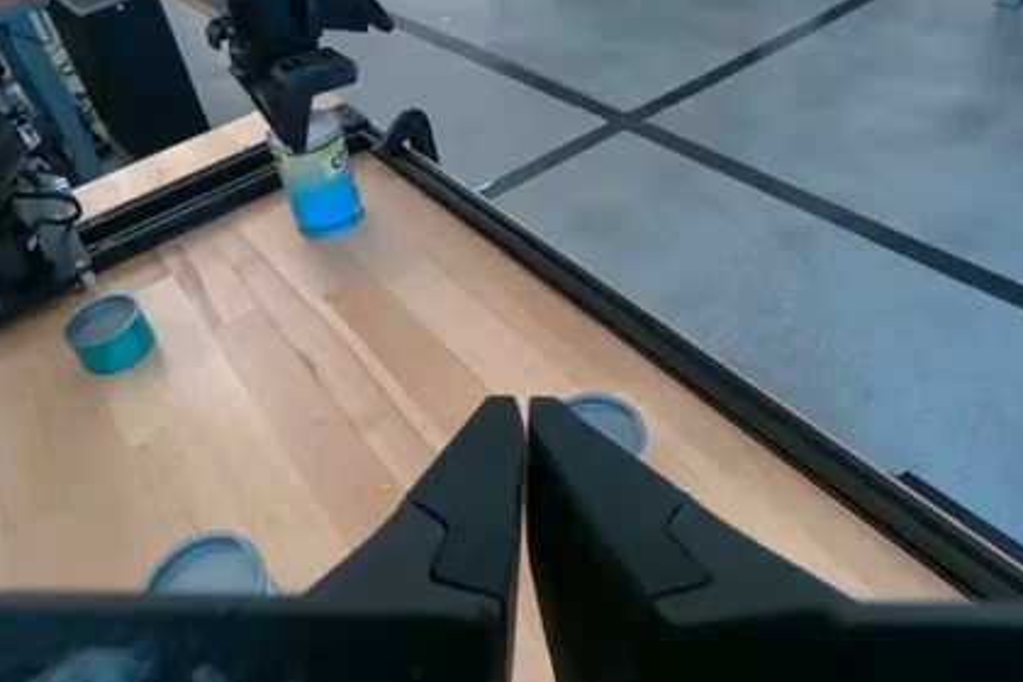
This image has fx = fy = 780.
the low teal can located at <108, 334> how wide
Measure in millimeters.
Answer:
about 60 mm
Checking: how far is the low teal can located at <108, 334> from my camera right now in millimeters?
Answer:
about 641 mm
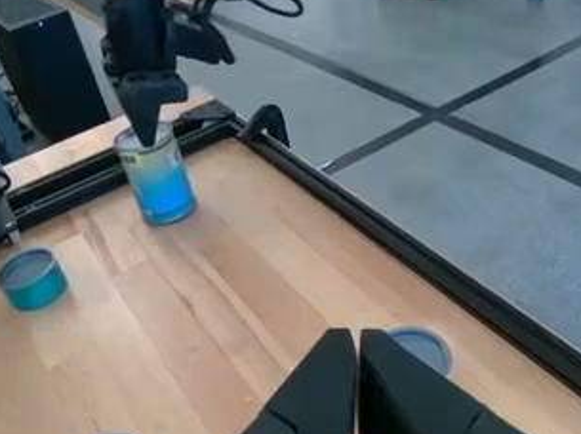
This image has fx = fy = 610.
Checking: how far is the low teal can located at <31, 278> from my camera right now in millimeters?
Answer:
about 644 mm
